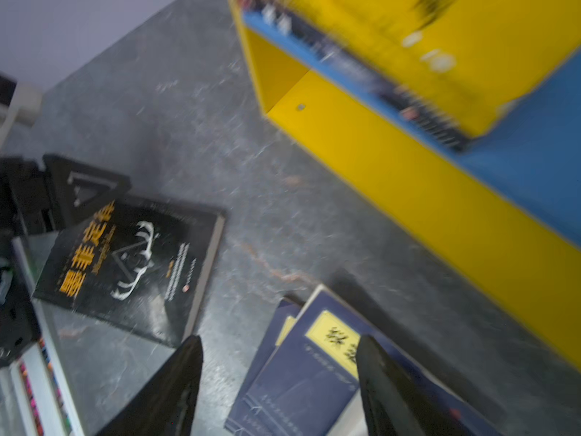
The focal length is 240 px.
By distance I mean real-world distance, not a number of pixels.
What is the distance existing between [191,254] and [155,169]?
0.468 ft

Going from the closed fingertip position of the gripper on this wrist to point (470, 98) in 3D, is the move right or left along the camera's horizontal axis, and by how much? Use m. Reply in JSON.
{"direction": "right", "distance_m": 0.087}

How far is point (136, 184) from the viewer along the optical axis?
13.38 inches

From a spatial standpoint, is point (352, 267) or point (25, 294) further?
point (25, 294)

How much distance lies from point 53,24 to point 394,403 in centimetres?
62.9

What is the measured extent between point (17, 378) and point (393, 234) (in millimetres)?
478

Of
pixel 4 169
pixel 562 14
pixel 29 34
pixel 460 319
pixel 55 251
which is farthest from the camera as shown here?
pixel 29 34

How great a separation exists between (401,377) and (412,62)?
0.13 meters

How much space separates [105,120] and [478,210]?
1.746 feet

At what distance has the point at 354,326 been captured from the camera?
23.5 centimetres

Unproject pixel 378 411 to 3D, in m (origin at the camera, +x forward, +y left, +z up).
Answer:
(0.083, -0.028, -0.059)

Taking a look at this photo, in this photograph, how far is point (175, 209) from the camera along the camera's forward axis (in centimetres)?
30.4

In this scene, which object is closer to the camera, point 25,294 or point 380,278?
point 380,278

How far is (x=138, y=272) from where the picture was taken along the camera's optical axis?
0.947ft

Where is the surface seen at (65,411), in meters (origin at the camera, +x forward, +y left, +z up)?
(0.273, 0.257, -0.206)

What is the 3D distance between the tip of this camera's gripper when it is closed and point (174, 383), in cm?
3.8

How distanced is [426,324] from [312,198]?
17.3cm

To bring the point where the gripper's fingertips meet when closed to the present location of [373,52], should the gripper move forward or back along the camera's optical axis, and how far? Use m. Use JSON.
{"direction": "forward", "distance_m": 0.043}

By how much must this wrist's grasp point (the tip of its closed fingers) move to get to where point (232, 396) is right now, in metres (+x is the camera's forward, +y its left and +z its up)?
(0.164, 0.056, -0.127)

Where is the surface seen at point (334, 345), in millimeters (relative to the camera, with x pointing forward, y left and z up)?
(236, -41, -112)

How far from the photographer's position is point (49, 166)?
213 millimetres

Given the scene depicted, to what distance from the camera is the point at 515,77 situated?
10.5 cm

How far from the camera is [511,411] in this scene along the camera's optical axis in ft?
0.78

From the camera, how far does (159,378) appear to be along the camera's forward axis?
0.227 ft

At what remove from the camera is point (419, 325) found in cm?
26.2

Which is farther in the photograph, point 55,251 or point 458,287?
point 55,251

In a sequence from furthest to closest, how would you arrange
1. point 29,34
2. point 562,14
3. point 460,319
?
point 29,34 → point 460,319 → point 562,14
